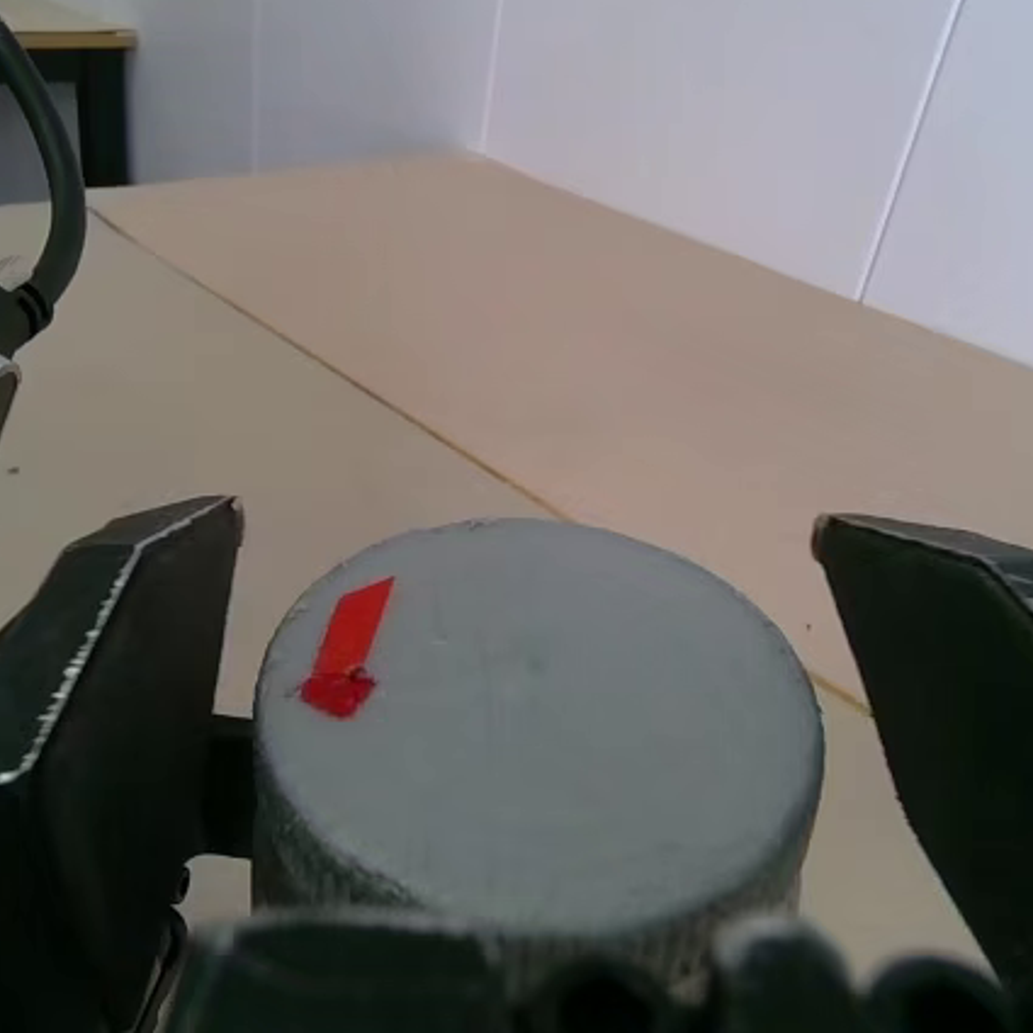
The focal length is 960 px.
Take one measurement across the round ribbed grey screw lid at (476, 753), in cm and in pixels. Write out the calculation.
Physical size ≈ 4.7 cm
Edge pixels: (258, 753), (820, 753)
Size in the image = 820 − 258 = 562 px
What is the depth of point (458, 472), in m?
0.42
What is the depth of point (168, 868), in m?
0.08
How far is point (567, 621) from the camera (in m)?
0.08
